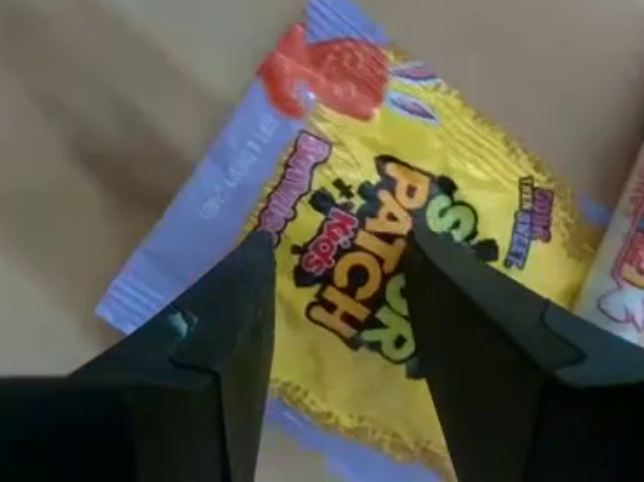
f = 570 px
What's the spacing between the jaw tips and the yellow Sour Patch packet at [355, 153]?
0.023 m
